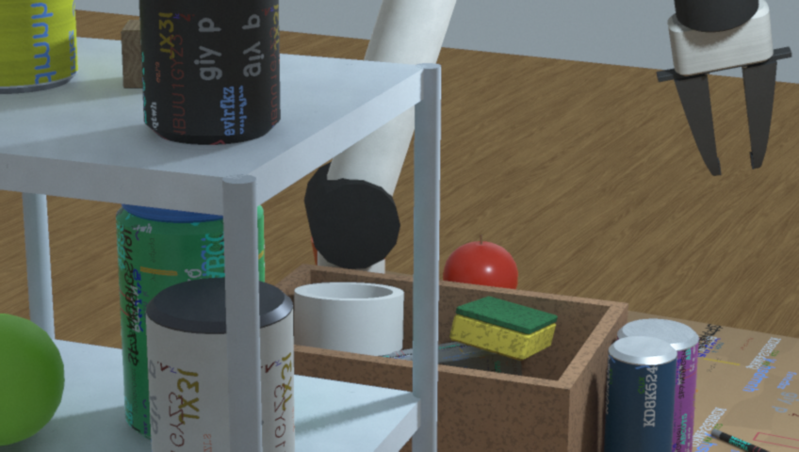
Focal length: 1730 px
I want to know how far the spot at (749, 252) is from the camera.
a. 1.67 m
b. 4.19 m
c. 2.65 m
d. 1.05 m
b.
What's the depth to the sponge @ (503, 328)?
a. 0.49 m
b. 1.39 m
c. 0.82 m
b.
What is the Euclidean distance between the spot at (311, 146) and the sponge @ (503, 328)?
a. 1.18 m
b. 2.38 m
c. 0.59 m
c.
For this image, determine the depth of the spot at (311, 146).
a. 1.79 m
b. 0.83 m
b.
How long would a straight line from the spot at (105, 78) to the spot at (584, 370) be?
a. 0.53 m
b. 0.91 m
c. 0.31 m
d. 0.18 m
a.
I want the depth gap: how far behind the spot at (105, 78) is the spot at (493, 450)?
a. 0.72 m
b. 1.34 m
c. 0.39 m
c.
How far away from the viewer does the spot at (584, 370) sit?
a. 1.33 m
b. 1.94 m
a.
